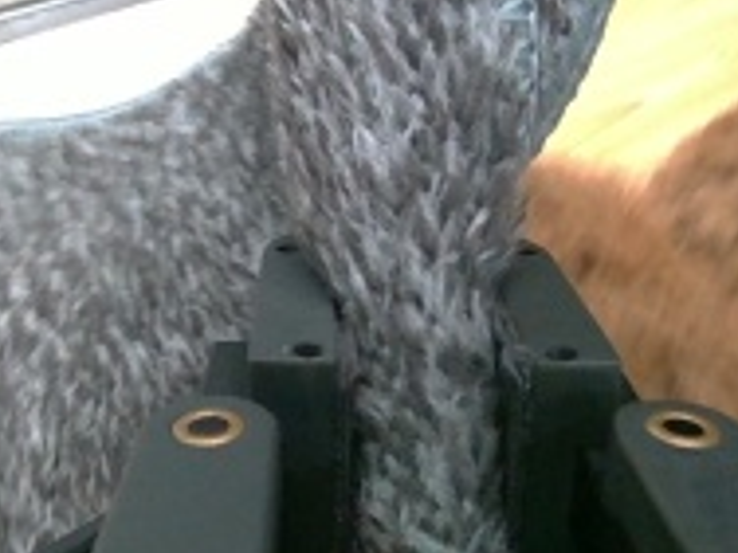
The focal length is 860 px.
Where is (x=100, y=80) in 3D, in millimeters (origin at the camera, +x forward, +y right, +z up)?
(421, -133, 97)

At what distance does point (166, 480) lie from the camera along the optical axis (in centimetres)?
6.6

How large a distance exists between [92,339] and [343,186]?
0.181 ft

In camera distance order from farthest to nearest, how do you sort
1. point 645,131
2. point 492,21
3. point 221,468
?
point 645,131, point 492,21, point 221,468

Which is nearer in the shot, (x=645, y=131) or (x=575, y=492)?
(x=575, y=492)

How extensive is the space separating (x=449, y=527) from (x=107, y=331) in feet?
0.217

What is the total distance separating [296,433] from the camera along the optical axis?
0.081 m

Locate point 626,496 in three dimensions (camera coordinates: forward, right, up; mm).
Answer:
(70, 21, -18)

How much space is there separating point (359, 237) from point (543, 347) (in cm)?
2.3

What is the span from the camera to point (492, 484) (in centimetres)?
8.5

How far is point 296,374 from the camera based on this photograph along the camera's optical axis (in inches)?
3.15

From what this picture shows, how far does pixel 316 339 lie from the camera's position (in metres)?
0.083

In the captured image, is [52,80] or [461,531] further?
[52,80]

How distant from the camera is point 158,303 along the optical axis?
0.125m

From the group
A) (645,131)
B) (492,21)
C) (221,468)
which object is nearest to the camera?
(221,468)

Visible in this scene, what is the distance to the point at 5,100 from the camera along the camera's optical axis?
1.338 ft

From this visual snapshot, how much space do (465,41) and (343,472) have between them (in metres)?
0.047

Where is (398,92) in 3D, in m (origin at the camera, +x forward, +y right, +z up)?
(0.092, 0.003, 0.020)

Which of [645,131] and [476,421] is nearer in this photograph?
[476,421]

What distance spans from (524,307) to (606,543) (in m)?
0.027

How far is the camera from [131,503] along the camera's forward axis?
0.207 ft

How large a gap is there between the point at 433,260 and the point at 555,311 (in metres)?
0.014

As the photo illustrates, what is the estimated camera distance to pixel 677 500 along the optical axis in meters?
0.064
